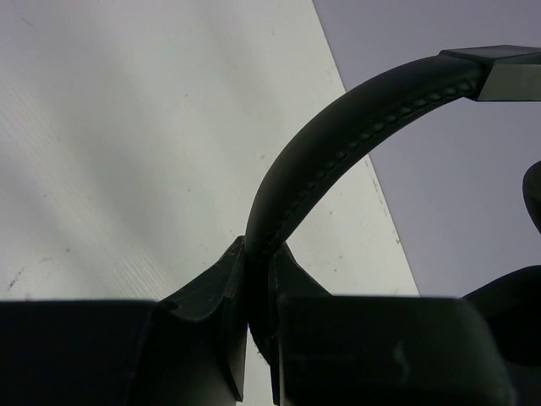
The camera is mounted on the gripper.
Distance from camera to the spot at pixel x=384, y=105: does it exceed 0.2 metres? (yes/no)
no

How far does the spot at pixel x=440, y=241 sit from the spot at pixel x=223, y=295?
roughly 0.700 metres

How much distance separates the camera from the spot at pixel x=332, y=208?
roughly 0.612 metres

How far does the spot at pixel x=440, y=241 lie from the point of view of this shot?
roughly 0.681 metres

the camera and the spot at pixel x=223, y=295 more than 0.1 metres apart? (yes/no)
no

